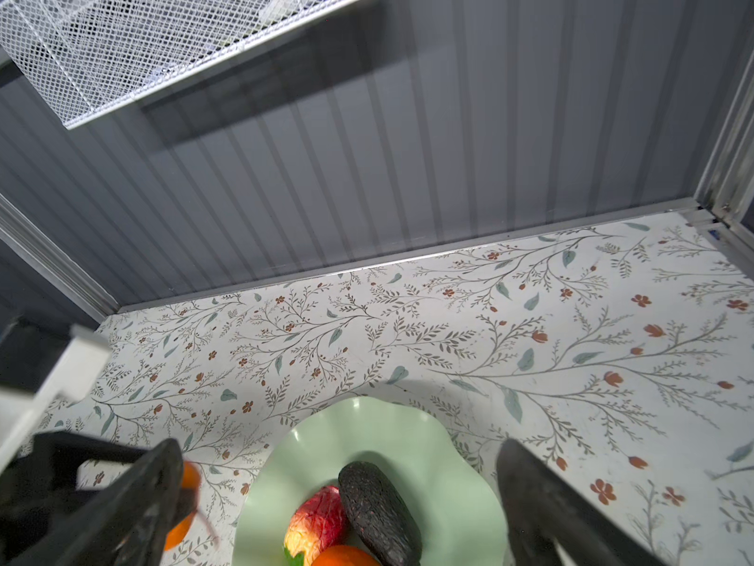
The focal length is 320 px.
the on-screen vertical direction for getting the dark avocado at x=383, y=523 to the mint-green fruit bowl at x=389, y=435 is up
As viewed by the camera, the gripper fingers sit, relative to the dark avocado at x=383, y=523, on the left.
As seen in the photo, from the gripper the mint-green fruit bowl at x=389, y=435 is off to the right.
